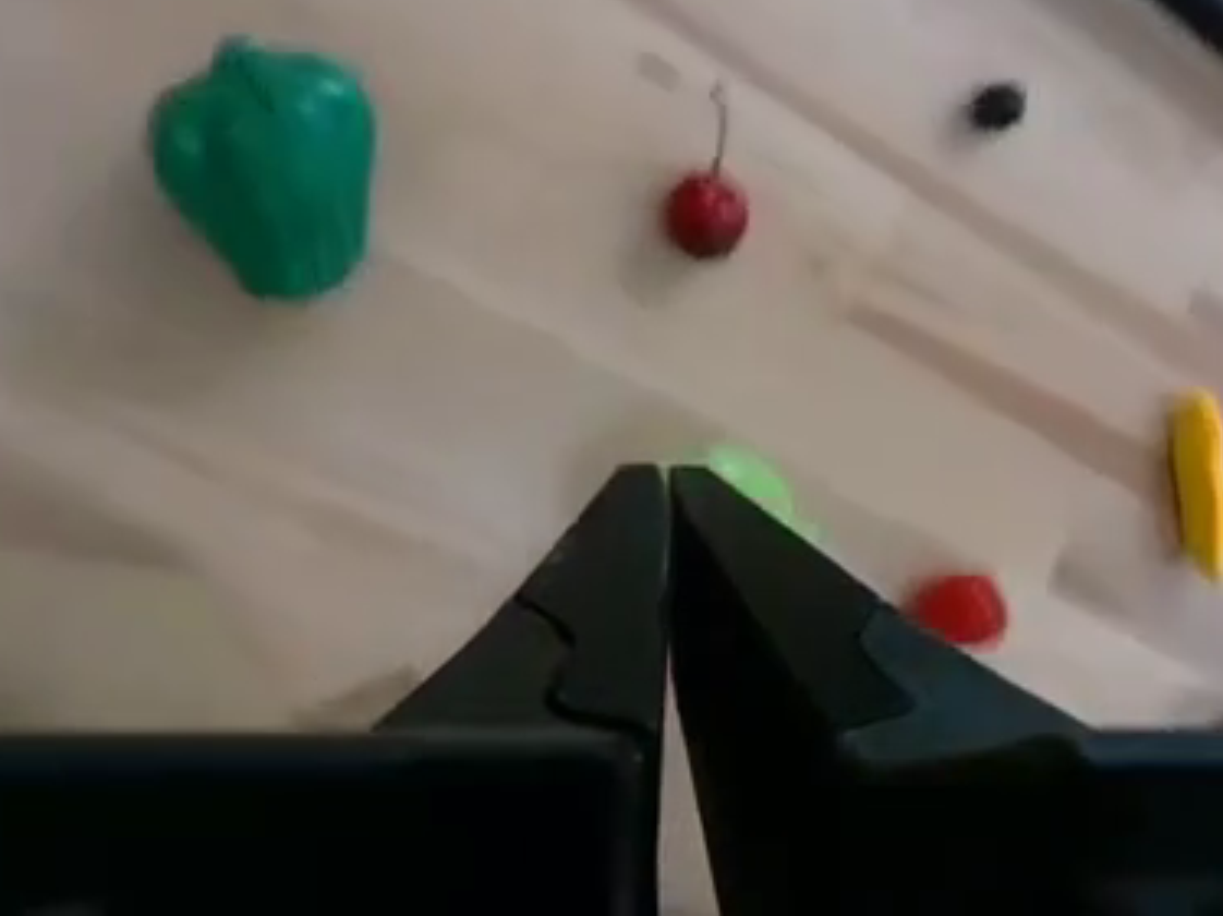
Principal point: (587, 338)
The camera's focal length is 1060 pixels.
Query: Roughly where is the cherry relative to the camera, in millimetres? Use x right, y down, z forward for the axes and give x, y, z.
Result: (33, -33, 284)
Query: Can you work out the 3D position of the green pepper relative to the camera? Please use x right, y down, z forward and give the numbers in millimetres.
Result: (-65, -35, 219)
